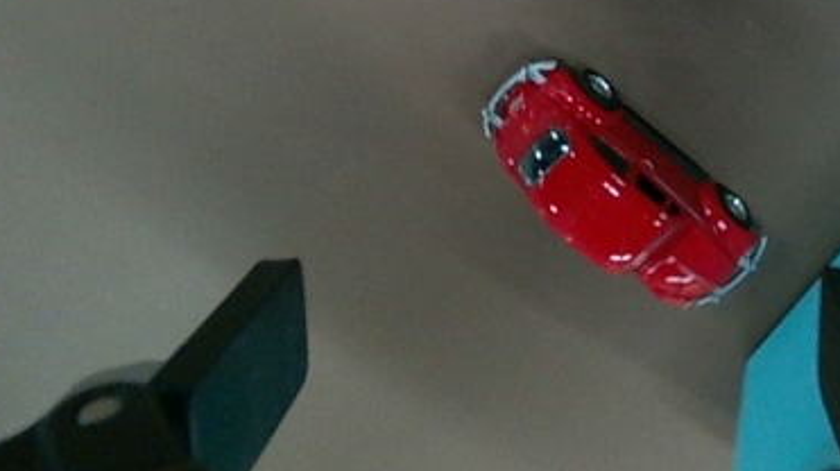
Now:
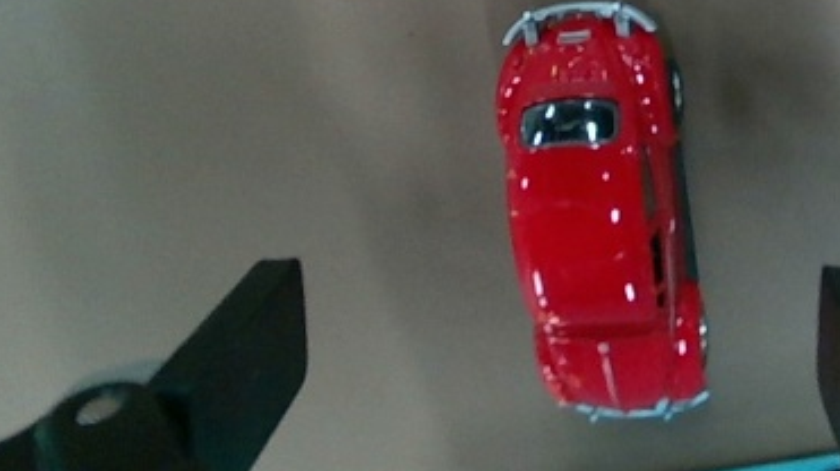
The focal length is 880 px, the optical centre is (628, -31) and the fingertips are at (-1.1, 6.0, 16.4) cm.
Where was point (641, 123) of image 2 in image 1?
[585, 126]
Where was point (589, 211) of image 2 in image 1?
[596, 196]
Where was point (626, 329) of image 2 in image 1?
[672, 240]
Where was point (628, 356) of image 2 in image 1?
[690, 254]
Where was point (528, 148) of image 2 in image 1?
[537, 184]
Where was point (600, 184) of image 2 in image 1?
[589, 176]
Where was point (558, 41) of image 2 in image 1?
[510, 112]
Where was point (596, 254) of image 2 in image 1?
[619, 215]
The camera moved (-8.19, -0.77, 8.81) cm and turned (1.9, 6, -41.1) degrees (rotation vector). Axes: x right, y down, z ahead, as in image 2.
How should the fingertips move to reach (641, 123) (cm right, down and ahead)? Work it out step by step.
Same point in image 1: (585, 126)
Lens distortion: small
Corrected for the turn = (585, 126) rotated by (-1.9, -6, 41.1) degrees = (394, 56)
Disparity in x = 394 - 641 = -247 px
Pixels from centre = 394 - 628 = -234 px
Depth = (focal length * move right - pixels from centre * move ahead) / disparity = (880 * (-8.19) - (-234) * 8.81) / (-247) = (-7207.2 - (-2061.54)) / (-247) = -5145.66 / (-247) = 20.8 cm
Right of the camera = (x - centre x) * depth / focal length = (641 - 628) * 20.8 / 880 = 0.3 cm
Down from the camera = (y - centre y) * depth / focal length = (123 - (-31)) * 20.8 / 880 = 3.6 cm
Offset = (right, down, depth) - fingertips = (0.3, 3.6, 20.8) - (-1.1, 6.0, 16.4) = (1.4, -2.4, 4.4) cm
Would closing now pinch that exact spot? no
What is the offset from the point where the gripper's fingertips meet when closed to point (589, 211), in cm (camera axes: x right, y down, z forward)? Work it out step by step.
Same point in image 1: (596, 196)
Lens distortion: small
Corrected for the turn = (596, 196) rotated by (-1.9, -6, 41.1) degrees = (354, 118)
Disparity in x = 354 - 589 = -235 px
Pixels from centre = 354 - 628 = -274 px
Depth = (focal length * move right - pixels from centre * move ahead) / disparity = (880 * (-8.19) - (-274) * 8.81) / (-235) = (-7207.2 - (-2413.94)) / (-235) = -4793.26 / (-235) = 20.4 cm
Right of the camera = (x - centre x) * depth / focal length = (589 - 628) * 20.4 / 880 = -0.9 cm
Down from the camera = (y - centre y) * depth / focal length = (211 - (-31)) * 20.4 / 880 = 5.6 cm
Offset = (right, down, depth) - fingertips = (-0.9, 5.6, 20.4) - (-1.1, 6.0, 16.4) = (0.2, -0.4, 4.0) cm
Would closing now pinch that exact spot? no
